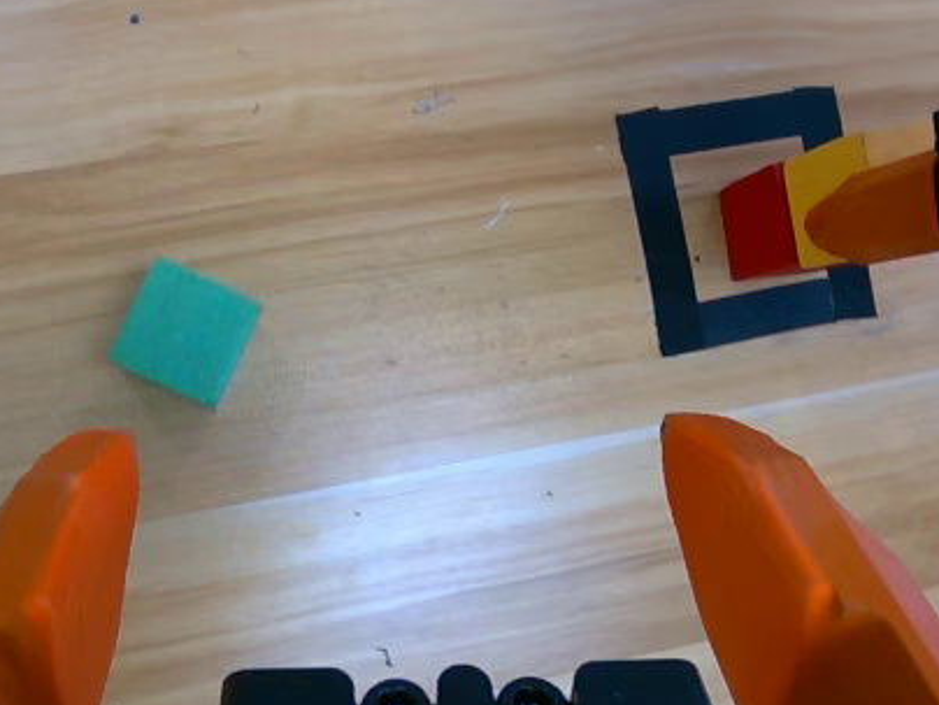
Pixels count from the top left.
Planning a pinch grasp on the green cube at (187, 333): how wide is it? No need to be exact.
4 cm

